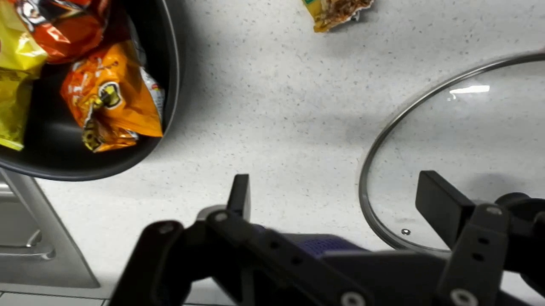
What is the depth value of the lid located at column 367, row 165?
It's roughly 331 mm from the lens.

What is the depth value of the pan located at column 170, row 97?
It's roughly 248 mm from the lens.

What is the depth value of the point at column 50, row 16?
It's roughly 216 mm from the lens.

